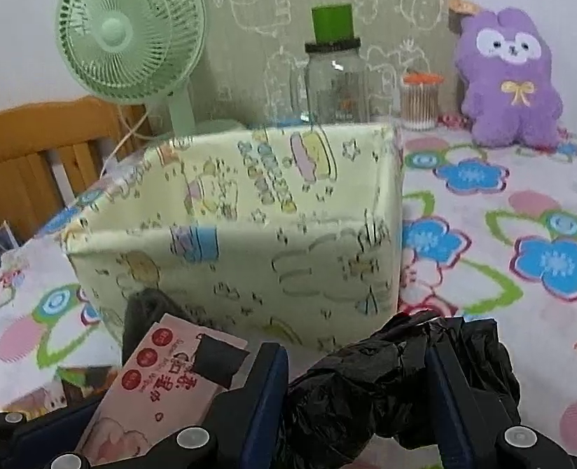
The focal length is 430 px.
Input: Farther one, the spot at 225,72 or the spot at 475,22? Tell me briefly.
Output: the spot at 225,72
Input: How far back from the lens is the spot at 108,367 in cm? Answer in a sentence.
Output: The camera is 24.6 centimetres from the spot at 108,367.
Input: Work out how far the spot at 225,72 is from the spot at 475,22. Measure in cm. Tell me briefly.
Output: Roughly 40.7 centimetres in a straight line.
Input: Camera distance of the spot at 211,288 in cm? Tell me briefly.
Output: 23.2 centimetres or so.
